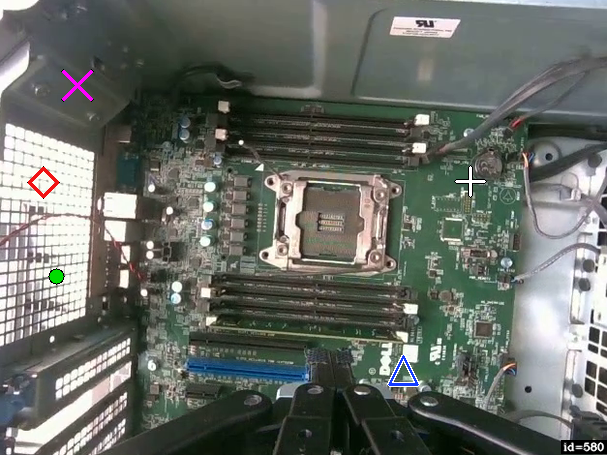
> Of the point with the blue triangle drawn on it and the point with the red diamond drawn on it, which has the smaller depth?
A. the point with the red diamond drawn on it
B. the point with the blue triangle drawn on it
A
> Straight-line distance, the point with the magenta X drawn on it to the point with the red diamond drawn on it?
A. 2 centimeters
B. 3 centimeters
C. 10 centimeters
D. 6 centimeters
D
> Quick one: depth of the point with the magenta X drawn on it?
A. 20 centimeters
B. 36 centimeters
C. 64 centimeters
A
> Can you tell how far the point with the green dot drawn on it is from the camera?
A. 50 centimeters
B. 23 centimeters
B
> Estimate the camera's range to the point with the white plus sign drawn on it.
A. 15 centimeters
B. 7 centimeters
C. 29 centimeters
C
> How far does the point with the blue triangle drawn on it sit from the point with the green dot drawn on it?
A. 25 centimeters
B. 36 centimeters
A
